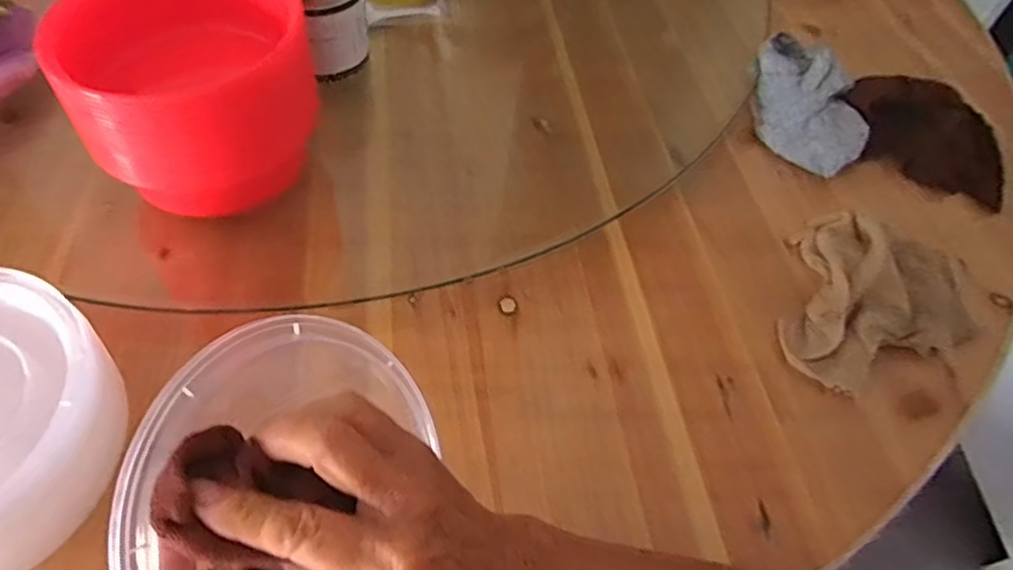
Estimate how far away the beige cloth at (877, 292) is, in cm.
44.8
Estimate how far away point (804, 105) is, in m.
0.546
